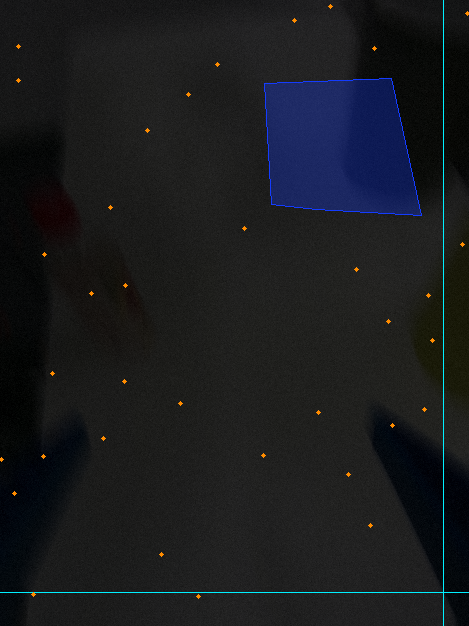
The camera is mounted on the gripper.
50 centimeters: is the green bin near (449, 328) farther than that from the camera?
no
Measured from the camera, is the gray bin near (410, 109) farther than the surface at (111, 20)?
no
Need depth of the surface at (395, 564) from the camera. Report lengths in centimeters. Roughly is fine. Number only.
33
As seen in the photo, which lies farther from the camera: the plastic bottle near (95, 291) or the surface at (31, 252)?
surface at (31, 252)
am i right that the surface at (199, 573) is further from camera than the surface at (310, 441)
no
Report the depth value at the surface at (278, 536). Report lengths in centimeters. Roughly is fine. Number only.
35
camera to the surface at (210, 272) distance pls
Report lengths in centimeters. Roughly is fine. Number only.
50
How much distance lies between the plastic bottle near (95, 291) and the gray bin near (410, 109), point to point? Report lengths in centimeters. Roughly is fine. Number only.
39
